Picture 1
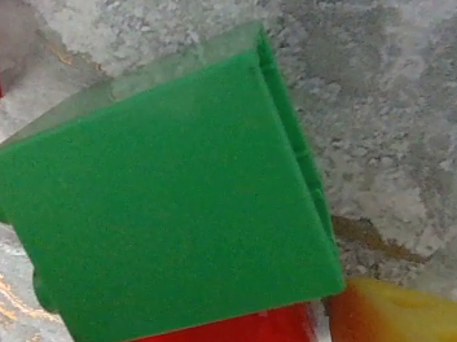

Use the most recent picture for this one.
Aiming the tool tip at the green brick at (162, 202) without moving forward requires 0 cm left and 4 cm up.
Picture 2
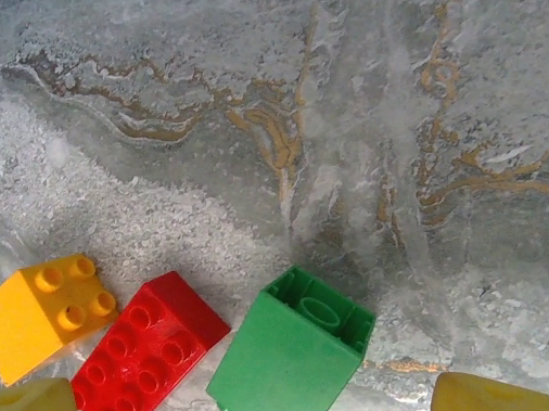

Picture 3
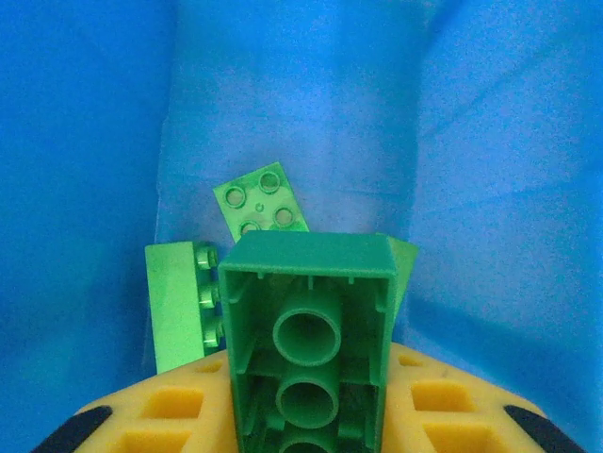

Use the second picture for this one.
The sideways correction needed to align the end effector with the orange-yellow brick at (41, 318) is 7 cm left.
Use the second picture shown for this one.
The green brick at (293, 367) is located 2 cm from the end effector's fingertips.
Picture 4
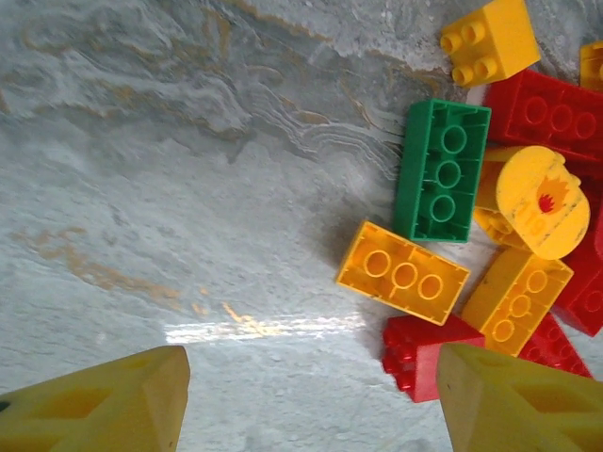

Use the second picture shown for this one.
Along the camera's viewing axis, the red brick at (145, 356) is 15 cm out.
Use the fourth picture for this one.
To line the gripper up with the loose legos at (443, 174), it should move 6 cm right and 2 cm up.
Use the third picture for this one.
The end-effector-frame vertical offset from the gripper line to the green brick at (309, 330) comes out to 2 cm up.
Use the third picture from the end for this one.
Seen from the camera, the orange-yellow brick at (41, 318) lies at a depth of 15 cm.
